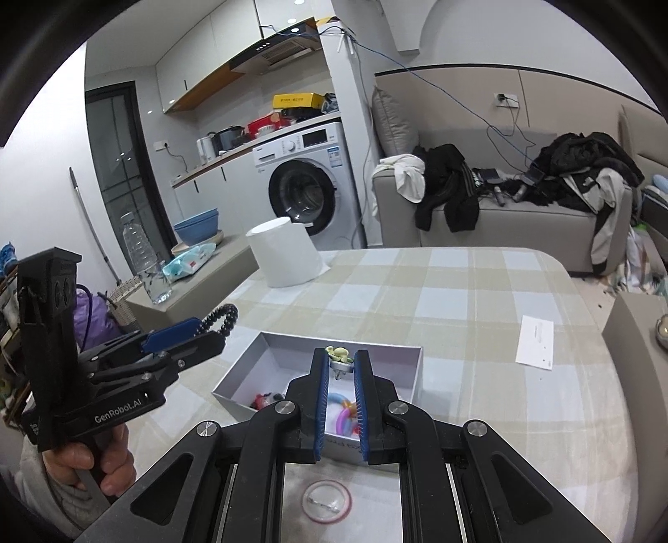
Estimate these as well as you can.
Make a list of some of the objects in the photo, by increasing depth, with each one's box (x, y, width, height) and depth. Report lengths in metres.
colorful plastic ring: [335, 408, 15, 28], 0.224 m
white paper card: [516, 315, 38, 55], 0.238 m
white cardboard box: [213, 332, 210, 133], 0.296 m
clear plastic bottle: [121, 213, 51, 91], 0.440 m
white paper roll: [246, 217, 83, 71], 0.487 m
gray sofa: [126, 235, 132, 97], 0.606 m
blue plastic bowl: [174, 209, 45, 37], 0.686 m
black jacket: [414, 144, 65, 88], 1.080 m
yellow box: [273, 93, 51, 16], 1.193 m
gray sofa: [372, 129, 261, 145], 1.221 m
white washing machine: [253, 122, 114, 128], 1.351 m

